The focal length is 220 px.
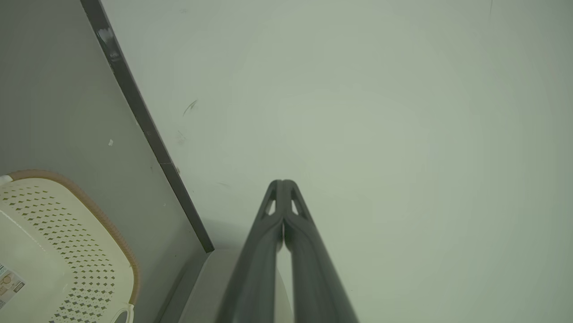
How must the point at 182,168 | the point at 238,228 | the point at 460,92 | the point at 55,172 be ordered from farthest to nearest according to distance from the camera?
the point at 238,228 → the point at 182,168 → the point at 460,92 → the point at 55,172

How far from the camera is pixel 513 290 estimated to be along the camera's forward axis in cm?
77.0

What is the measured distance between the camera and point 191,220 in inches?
31.16

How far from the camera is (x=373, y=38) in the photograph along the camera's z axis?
454mm

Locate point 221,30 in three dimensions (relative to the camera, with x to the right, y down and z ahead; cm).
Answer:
(-14.5, -27.5, 47.8)

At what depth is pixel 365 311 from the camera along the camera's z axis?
0.97 m

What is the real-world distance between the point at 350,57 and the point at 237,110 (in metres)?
0.30

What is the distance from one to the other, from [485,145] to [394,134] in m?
0.22

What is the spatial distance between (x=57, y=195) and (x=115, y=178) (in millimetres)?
226

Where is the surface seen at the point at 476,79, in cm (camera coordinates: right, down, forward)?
(40.4, -16.4, 45.7)

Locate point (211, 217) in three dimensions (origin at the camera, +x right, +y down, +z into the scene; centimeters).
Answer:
(-27.0, 22.0, 77.7)

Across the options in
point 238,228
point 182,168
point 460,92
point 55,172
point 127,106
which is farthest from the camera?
point 238,228

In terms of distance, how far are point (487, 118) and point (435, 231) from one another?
14.67 inches

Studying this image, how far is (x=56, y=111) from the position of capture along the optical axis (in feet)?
1.33

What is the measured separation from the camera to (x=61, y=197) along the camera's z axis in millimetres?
314

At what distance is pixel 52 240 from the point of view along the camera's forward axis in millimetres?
353

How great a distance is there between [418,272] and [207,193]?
804 millimetres

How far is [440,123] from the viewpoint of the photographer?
51.6cm

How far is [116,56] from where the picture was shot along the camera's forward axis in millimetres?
522

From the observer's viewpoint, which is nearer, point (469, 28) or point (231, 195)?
point (469, 28)

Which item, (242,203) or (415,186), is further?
(242,203)

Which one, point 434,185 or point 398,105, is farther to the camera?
point 434,185

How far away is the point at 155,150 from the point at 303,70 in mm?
490
